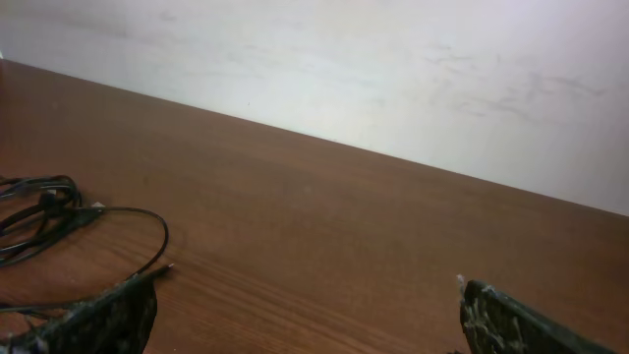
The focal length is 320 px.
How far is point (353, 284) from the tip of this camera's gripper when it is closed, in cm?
24.4

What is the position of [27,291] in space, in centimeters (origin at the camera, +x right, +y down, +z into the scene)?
(-24.1, 9.8, 26.8)

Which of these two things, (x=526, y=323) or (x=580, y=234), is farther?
(x=580, y=234)

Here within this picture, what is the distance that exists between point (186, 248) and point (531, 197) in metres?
0.563

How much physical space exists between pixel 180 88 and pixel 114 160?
0.293 meters

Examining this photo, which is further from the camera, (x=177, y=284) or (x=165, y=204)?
(x=165, y=204)

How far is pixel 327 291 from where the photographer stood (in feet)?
1.022

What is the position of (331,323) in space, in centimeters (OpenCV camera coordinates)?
(1.8, 13.0, 28.1)

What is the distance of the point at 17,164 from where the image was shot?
0.427 metres

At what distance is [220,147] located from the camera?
1.823 ft

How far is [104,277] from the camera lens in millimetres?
291

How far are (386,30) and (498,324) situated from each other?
1.798 feet

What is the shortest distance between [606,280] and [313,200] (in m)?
0.373

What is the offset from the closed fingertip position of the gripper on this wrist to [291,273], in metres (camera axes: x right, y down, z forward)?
(-0.021, 0.065, 0.231)

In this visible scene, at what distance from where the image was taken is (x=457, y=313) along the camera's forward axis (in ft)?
1.012

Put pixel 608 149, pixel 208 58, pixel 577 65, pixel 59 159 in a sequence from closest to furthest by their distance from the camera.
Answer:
pixel 59 159
pixel 577 65
pixel 608 149
pixel 208 58

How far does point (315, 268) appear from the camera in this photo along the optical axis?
33.5 centimetres

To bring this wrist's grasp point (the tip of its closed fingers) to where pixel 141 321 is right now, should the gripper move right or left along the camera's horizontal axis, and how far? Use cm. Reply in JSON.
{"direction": "left", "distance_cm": 4.7}

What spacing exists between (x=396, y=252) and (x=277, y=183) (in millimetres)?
197

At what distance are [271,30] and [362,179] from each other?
0.327m

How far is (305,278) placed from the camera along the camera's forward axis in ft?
1.054

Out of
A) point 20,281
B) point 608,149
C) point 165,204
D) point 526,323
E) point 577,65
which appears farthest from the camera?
point 608,149

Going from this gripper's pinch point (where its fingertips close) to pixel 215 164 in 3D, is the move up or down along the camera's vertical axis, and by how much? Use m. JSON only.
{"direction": "up", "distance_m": 0.052}

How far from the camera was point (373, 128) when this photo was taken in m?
0.618

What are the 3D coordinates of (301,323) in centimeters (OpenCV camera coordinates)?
(-0.9, 12.8, 27.7)

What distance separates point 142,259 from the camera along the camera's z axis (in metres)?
0.315
